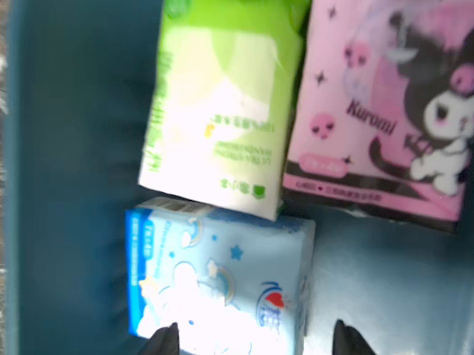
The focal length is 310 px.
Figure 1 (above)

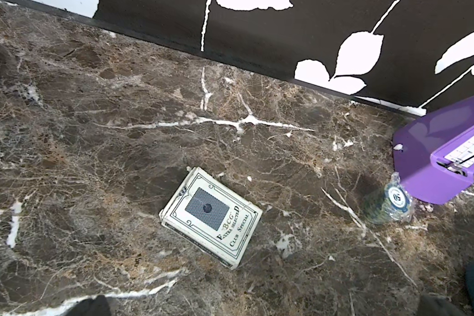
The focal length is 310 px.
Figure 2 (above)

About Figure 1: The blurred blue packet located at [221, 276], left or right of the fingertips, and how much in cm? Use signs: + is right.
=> -1.2
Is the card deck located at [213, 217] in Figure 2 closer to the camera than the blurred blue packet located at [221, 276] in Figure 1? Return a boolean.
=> false
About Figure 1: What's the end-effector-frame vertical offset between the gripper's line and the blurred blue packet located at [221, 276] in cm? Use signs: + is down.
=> -0.3
